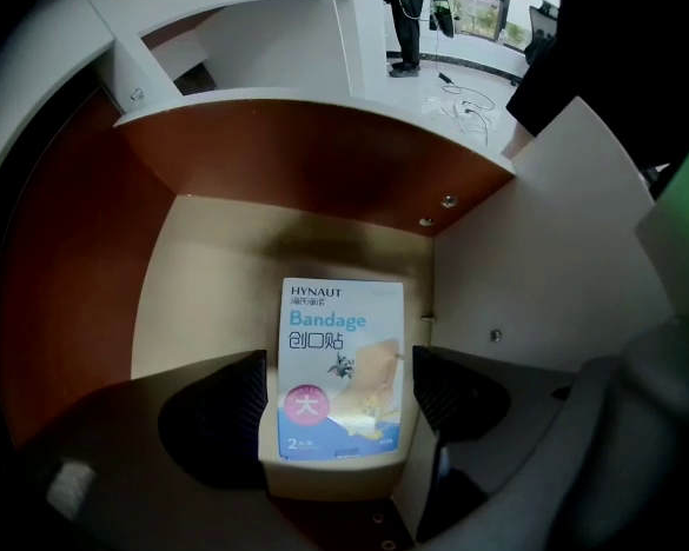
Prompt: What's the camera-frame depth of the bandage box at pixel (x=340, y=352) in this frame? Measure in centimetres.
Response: Maybe 9 cm.

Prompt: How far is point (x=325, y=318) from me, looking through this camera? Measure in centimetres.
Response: 10 cm.

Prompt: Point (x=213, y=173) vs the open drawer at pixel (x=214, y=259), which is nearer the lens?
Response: point (x=213, y=173)

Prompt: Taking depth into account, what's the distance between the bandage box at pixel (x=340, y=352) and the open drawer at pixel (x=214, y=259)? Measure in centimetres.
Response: Approximately 12 cm.

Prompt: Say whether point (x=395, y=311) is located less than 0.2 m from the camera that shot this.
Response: yes

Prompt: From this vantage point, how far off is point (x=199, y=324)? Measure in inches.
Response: About 5 in from the camera.

